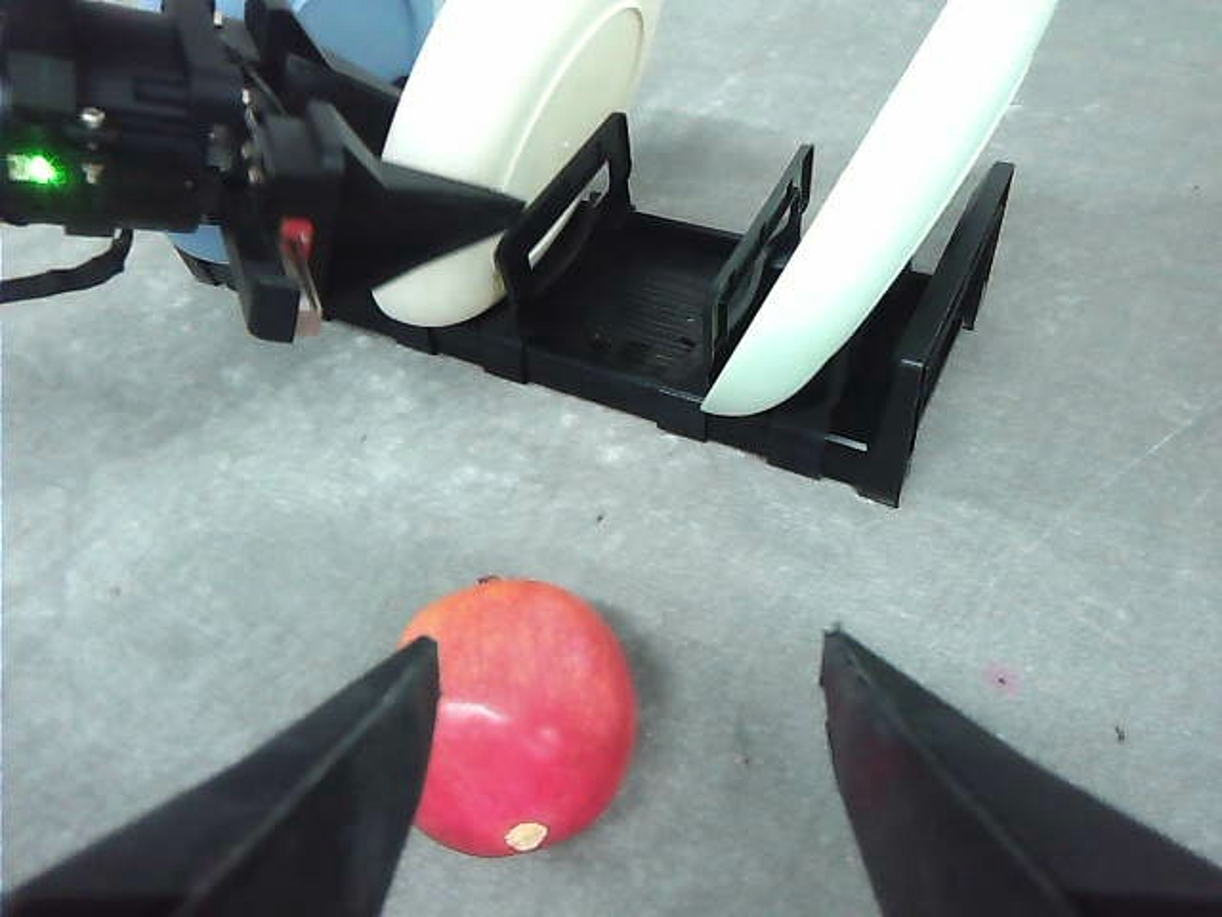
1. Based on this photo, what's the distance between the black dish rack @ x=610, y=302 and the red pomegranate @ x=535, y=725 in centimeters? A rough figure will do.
24
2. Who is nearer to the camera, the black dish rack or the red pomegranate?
red pomegranate
